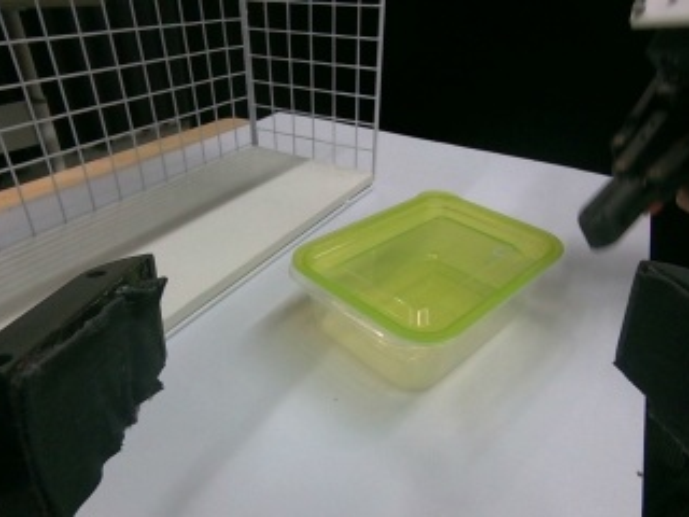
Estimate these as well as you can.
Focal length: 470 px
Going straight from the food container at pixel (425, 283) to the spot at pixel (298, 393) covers 13 cm.
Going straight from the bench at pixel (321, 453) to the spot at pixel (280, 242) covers 18 cm.
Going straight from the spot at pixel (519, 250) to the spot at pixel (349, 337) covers 12 cm.
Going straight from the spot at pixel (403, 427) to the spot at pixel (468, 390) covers 5 cm.
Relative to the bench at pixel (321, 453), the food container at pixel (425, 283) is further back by 12 cm.
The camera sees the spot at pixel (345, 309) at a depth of 24 cm.
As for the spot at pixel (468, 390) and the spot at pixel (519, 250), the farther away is the spot at pixel (519, 250).
